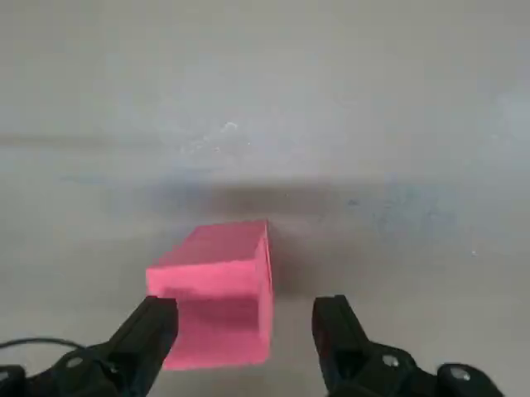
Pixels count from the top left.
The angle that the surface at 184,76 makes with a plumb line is 90 deg.
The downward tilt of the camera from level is 83 deg.
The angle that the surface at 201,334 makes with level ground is 3 deg.
